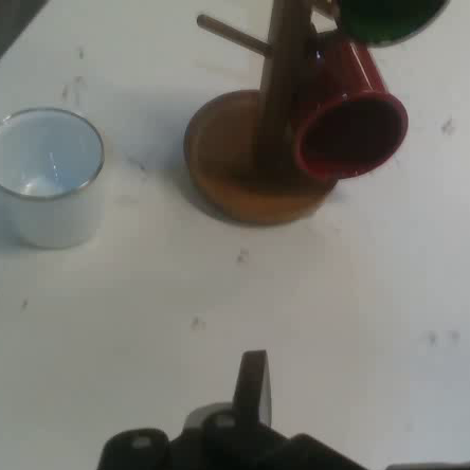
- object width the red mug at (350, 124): 4 in
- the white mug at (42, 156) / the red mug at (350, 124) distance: 11 in
